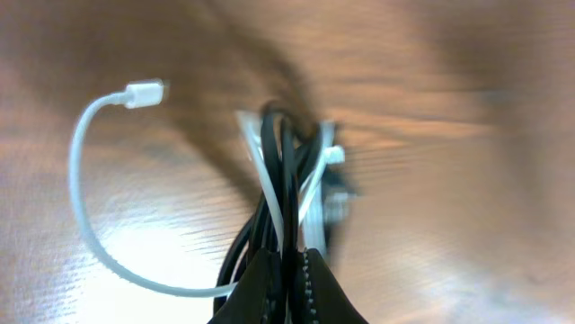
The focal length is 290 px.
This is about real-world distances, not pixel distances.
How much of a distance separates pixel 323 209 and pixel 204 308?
0.338ft

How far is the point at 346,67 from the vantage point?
21.0cm

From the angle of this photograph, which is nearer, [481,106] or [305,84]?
[305,84]

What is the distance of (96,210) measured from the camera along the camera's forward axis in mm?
150

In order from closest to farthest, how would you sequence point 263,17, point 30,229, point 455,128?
point 30,229 < point 263,17 < point 455,128

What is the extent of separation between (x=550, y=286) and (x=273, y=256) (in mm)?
522

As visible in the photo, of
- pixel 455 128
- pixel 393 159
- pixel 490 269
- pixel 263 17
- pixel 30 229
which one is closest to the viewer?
pixel 30 229

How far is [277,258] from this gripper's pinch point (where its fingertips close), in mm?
8

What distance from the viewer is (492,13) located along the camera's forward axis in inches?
11.06

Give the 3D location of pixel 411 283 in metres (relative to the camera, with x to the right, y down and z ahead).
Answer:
(0.114, 0.114, 0.274)

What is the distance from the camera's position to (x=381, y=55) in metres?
0.224

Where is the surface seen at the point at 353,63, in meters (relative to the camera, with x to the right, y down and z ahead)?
(0.047, -0.072, 0.213)

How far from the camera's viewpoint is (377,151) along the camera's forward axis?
0.767 feet

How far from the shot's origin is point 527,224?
1.195 ft

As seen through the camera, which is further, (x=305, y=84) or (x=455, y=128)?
(x=455, y=128)

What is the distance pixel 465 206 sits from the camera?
298 mm

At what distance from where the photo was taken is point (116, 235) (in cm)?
15.6

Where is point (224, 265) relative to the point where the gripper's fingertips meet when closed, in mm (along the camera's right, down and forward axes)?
(-39, 30, 84)

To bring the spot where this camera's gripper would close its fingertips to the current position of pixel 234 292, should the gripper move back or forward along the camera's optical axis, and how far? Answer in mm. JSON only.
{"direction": "back", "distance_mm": 29}

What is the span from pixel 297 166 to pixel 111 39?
0.409 ft

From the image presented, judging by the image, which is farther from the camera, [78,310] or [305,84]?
[305,84]

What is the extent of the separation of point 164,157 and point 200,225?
46 millimetres

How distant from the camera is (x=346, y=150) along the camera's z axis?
0.219m

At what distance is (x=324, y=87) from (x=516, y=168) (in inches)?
10.93

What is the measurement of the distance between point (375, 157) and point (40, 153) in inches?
8.24

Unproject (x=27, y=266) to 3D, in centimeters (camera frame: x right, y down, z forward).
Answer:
(-12.7, 5.0, 14.0)

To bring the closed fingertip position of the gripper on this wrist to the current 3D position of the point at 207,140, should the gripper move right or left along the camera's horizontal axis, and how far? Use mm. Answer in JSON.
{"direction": "left", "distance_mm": 48}
